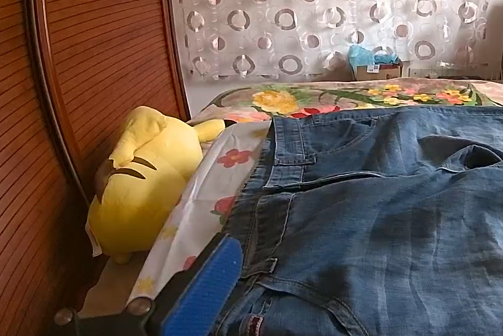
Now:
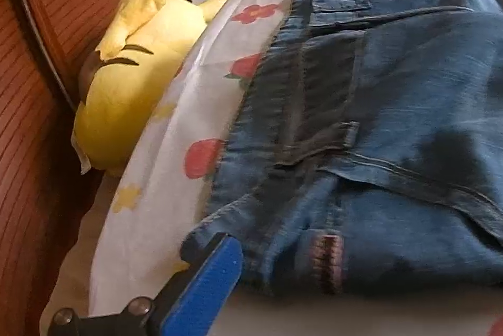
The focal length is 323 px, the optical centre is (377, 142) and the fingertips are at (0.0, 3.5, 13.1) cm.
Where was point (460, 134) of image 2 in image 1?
[343, 266]
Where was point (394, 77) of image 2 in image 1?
[302, 233]
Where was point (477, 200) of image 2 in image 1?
[340, 306]
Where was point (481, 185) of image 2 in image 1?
[345, 298]
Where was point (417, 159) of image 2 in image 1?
[316, 280]
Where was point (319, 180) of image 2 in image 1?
[255, 288]
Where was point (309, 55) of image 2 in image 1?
[261, 209]
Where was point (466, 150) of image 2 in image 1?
[343, 277]
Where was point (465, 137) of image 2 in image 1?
[345, 269]
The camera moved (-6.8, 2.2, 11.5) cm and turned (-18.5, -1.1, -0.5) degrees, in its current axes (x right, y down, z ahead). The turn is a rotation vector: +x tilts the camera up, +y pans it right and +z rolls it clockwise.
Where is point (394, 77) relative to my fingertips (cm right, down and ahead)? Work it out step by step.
Same point in image 1: (302, 233)
Lens distortion: too large to triangulate
Depth by eye ≈ 16.6 cm
Right of the camera = (x - centre x) * depth / focal length = (394 - 377) * 16.6 / 323 = 0.9 cm
Down from the camera = (y - centre y) * depth / focal length = (77 - 142) * 16.6 / 323 = -3.3 cm
From the fingertips = (right, down, depth) - fingertips = (0.9, -3.3, 16.6) - (0.0, 3.5, 13.1) = (0.9, -6.8, 3.5) cm
If I closed now, would that point be between the fingertips? no
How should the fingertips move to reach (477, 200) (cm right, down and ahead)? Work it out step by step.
Same point in image 1: (340, 306)
Lens distortion: too large to triangulate
Depth by eye ≈ 13.6 cm
Right of the camera ≈ 4.4 cm
Down from the camera ≈ 2.6 cm
From the fingertips = (right, down, depth) - fingertips = (4.4, 2.6, 13.6) - (0.0, 3.5, 13.1) = (4.4, -0.9, 0.5) cm
If I closed now, would that point be between the fingertips? maybe
